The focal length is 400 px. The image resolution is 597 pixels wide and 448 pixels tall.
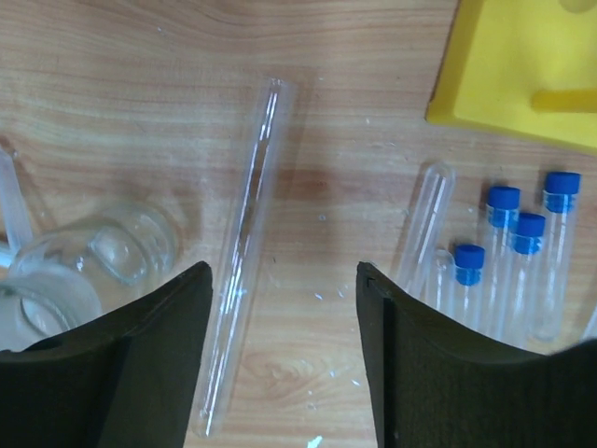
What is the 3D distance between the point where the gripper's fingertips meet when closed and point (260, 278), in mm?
48

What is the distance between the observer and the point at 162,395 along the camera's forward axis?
9.6 centimetres

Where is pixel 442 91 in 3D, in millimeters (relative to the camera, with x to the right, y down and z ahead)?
(59, -55, 164)

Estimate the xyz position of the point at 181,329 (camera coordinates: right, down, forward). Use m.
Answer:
(-0.032, 0.029, 0.109)

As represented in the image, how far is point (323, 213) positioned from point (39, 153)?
12.9cm

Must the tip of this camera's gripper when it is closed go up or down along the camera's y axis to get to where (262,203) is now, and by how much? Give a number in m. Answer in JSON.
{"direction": "up", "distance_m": 0.028}

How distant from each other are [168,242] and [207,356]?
0.210 feet

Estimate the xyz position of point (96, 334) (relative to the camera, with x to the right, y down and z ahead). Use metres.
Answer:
(-0.041, 0.023, 0.082)

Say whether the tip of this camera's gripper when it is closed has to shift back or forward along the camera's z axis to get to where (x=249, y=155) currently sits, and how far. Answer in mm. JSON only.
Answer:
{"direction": "forward", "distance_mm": 29}

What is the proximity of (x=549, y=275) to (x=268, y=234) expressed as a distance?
0.446 ft

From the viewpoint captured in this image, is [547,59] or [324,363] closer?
[547,59]

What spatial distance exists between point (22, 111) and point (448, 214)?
0.637 ft

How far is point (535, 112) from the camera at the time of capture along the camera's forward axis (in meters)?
0.159

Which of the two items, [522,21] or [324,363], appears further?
[324,363]

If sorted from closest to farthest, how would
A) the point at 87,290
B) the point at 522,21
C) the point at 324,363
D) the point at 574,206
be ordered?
the point at 87,290
the point at 522,21
the point at 574,206
the point at 324,363

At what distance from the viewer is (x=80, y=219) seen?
0.606ft

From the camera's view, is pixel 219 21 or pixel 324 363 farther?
pixel 324 363

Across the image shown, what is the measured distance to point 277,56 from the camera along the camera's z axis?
0.166 metres

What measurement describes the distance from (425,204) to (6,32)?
0.193m

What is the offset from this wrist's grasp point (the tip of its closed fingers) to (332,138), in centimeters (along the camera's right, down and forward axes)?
(2.0, -5.6, 2.7)

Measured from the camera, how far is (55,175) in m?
0.179

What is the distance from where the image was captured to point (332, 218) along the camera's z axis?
18.7 centimetres

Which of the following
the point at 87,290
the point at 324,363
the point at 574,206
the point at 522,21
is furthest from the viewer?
the point at 324,363

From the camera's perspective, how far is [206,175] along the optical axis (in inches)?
7.09

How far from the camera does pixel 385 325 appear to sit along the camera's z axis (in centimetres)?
9.8

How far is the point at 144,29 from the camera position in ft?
0.534

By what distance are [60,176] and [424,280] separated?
17.6 cm
